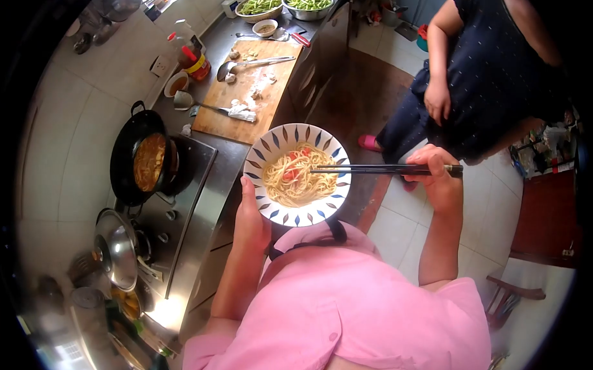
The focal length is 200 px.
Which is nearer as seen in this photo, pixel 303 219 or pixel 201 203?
pixel 303 219

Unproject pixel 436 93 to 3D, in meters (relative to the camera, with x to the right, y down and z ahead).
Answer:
(0.419, -0.267, 0.433)

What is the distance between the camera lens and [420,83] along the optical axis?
518mm

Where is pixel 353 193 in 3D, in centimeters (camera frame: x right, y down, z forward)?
(43.3, 6.7, 147.0)

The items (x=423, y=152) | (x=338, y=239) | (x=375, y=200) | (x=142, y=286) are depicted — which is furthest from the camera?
(x=375, y=200)

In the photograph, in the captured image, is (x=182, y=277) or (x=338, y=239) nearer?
(x=338, y=239)

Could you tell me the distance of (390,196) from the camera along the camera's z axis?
4.305 feet

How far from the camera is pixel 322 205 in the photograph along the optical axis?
33.6cm

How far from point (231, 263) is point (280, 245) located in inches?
6.30

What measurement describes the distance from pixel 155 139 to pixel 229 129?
32.2 cm

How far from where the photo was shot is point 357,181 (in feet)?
4.756

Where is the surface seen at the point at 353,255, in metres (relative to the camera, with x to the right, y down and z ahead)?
(0.098, 0.120, 0.311)

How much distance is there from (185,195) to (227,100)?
0.405m

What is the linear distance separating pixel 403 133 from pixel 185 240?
106.1 centimetres

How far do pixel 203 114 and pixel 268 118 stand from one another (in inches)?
11.03

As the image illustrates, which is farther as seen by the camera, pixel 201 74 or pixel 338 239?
pixel 201 74

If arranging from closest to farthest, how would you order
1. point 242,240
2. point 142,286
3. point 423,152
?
point 423,152
point 242,240
point 142,286

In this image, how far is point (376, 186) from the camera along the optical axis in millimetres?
1374

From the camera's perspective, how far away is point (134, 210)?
1.634 ft

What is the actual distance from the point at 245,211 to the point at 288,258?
13.9cm

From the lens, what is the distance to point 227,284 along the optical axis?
31.4 centimetres

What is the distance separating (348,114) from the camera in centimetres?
145.2

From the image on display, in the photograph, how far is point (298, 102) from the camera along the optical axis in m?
1.068
